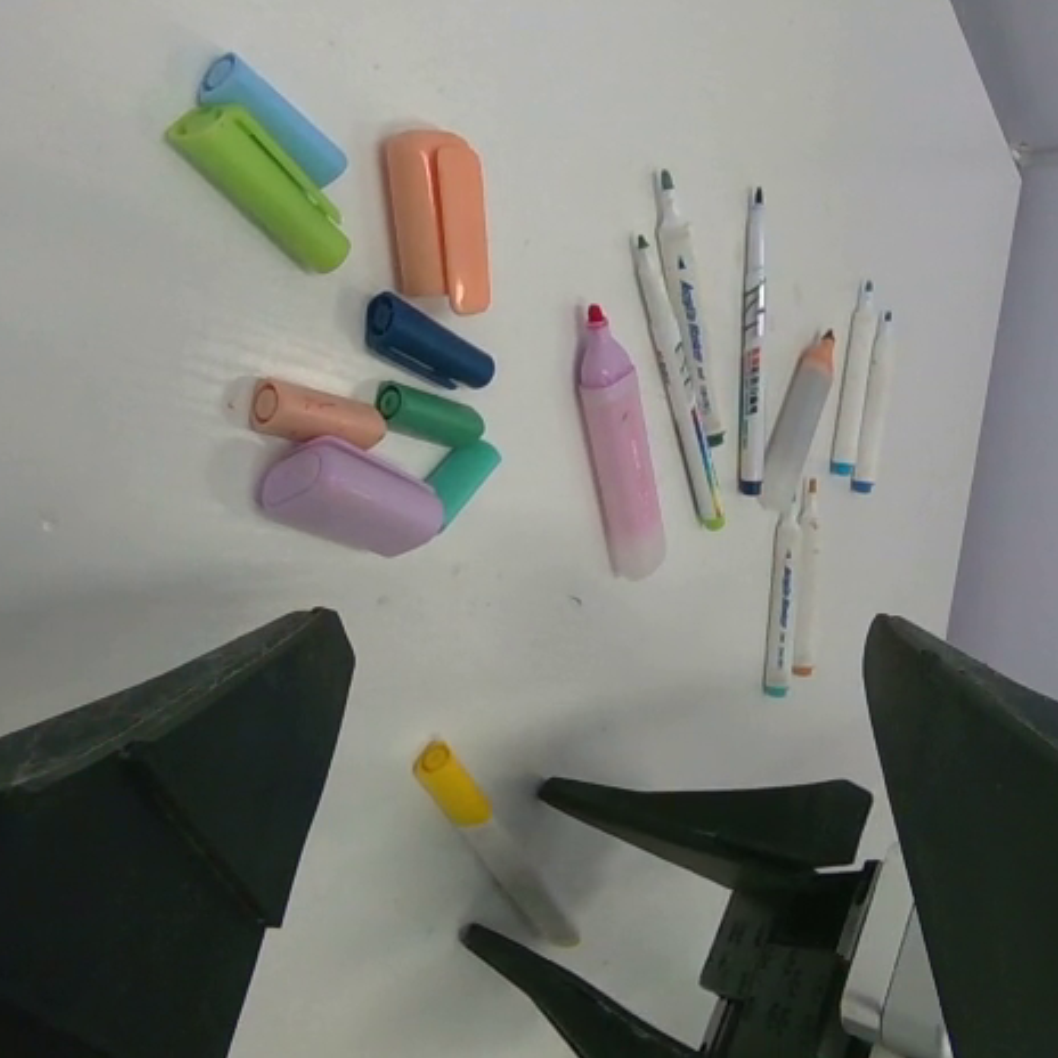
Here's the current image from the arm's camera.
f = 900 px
From the camera's perspective, is 'to the left of the dark blue cap at pixel x=404, y=338' a wrong description of where the pink highlighter at pixel x=607, y=372 is?
(A) yes
(B) no
Answer:
(A) yes
If a robot misplaced the pink highlighter at pixel x=607, y=372 onto the green cap at pixel x=416, y=413's location, which direction in the image fixes it, right or left?
(A) right
(B) left
Answer:
(A) right
If the screen darkens row by row starting at the top, which of the yellow cap at pixel x=441, y=771 or the green cap at pixel x=416, y=413 goes dark first?
(A) the yellow cap
(B) the green cap
Answer:
(B) the green cap
Suppose the wrist-camera picture is spun 180 degrees. Of the dark blue cap at pixel x=404, y=338 or the yellow cap at pixel x=441, y=771, which ends up closer to the image's top?
(A) the yellow cap
(B) the dark blue cap
Answer:
(A) the yellow cap
